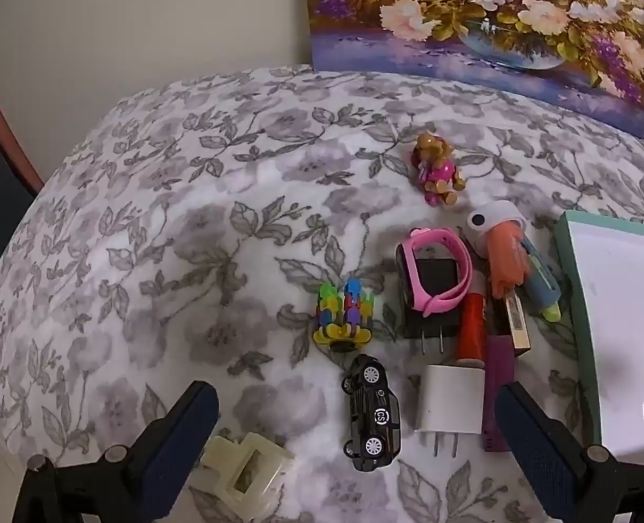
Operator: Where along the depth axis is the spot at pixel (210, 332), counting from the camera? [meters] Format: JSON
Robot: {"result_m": 0.250}
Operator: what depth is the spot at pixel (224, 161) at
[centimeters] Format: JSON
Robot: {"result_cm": 37.2}
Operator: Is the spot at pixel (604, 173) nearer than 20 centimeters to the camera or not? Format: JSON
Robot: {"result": false}
